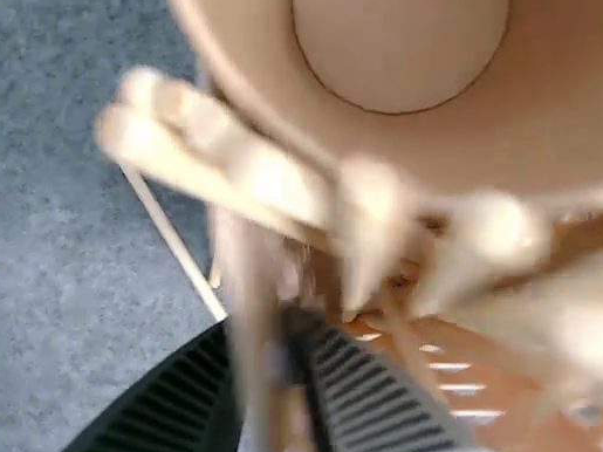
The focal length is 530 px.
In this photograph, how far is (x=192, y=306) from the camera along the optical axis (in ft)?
0.75

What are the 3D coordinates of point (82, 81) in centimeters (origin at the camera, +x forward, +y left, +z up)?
(21.5, 8.9, 5.9)

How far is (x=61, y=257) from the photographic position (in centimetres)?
22.6

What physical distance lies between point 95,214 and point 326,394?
160 mm

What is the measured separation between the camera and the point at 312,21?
8.00 inches

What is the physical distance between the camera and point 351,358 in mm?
107

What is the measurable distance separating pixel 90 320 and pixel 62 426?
54 mm

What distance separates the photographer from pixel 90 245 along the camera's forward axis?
22.5cm

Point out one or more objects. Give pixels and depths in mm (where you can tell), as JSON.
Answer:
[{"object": "mat", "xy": [20, 252], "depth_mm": 226}, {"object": "held stick", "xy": [248, 298]}]

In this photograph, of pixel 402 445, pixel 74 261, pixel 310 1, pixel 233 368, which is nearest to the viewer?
pixel 402 445

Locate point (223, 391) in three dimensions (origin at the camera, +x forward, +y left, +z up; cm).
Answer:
(10.0, 1.5, -3.2)

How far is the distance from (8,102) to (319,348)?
179mm

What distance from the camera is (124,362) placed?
0.23m

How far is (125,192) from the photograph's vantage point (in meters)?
0.22

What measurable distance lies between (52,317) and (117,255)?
0.04m

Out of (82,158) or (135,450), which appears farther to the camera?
(82,158)

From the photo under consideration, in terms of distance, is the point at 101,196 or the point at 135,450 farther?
the point at 101,196

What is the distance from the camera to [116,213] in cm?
22.2
